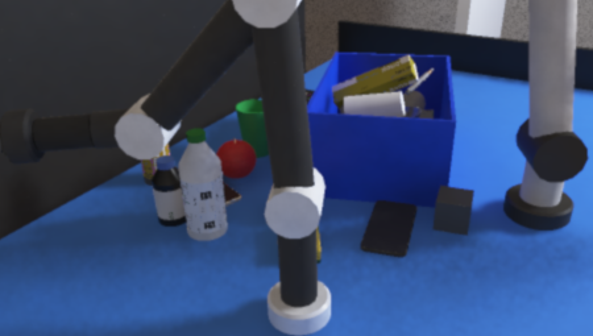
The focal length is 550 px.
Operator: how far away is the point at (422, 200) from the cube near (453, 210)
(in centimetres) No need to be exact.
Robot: About 10 cm.
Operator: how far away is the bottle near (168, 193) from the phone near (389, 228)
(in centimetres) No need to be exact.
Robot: About 38 cm.
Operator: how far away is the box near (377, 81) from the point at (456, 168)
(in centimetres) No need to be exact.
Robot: About 24 cm.
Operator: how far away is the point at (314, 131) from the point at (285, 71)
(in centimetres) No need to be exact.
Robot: About 40 cm.
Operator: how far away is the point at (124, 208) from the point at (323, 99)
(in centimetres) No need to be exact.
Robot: About 45 cm.
